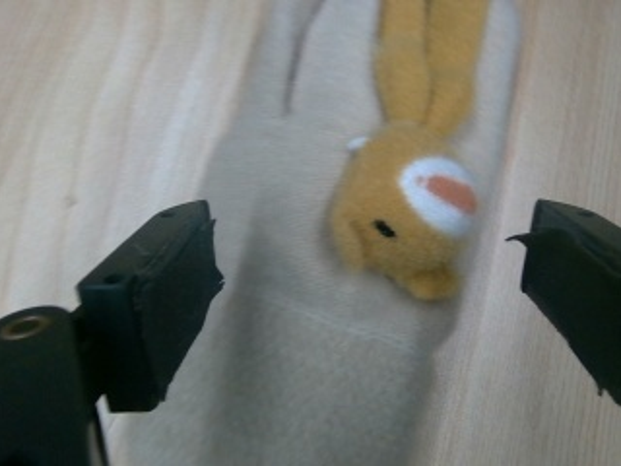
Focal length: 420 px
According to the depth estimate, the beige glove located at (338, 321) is 118 millimeters from the camera.
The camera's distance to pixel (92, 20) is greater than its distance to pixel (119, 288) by 105 millimeters.
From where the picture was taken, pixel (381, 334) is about 117 millimeters away.
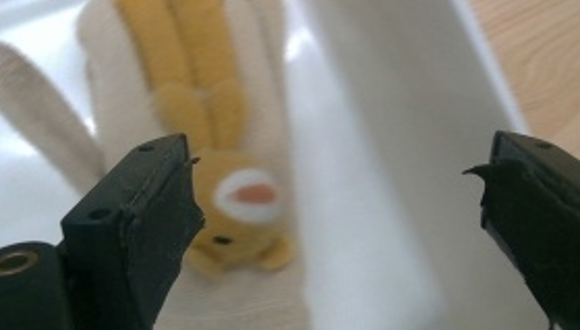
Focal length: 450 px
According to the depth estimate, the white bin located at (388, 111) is 227 millimeters from the camera.
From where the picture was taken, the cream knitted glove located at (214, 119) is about 188 millimeters away.
